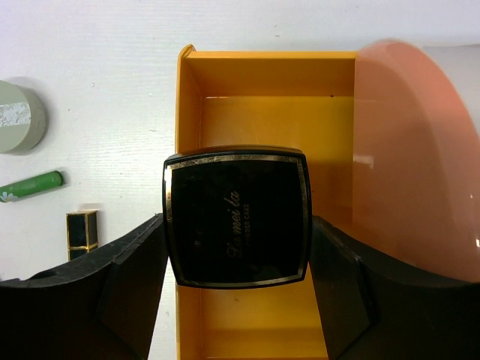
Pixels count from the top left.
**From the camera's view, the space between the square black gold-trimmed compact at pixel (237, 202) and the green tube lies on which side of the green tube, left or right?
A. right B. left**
A. right

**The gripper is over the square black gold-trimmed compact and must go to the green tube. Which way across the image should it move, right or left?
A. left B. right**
A. left

